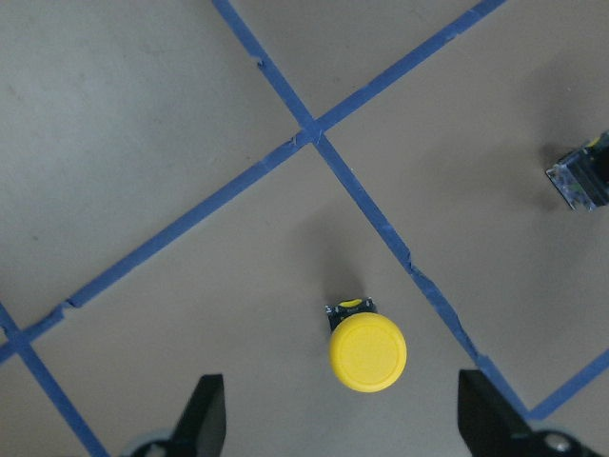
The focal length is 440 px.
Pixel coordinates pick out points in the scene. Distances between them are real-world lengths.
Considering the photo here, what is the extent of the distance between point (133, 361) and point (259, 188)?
168 mm

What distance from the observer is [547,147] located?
0.33 meters

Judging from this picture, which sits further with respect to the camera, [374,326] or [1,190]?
[1,190]

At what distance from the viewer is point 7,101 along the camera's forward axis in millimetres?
349

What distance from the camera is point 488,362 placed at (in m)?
0.34

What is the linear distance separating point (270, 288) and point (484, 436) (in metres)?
0.23

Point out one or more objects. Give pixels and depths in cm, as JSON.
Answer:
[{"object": "yellow button", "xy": [368, 349], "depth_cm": 25.7}]

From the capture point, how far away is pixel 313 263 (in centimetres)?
34.0

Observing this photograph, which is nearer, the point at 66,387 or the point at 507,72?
the point at 507,72

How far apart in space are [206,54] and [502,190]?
24.8cm

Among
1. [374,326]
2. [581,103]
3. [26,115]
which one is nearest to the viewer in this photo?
[374,326]

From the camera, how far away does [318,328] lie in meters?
0.34

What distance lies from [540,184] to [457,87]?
96 mm

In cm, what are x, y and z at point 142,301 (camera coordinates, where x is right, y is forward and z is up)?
(-12.9, 34.7, -5.7)

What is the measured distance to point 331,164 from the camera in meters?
0.34

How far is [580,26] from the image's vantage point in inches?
12.84

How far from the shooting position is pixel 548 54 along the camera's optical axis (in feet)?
1.08

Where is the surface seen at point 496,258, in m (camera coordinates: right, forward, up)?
(0.143, 0.334, -0.023)
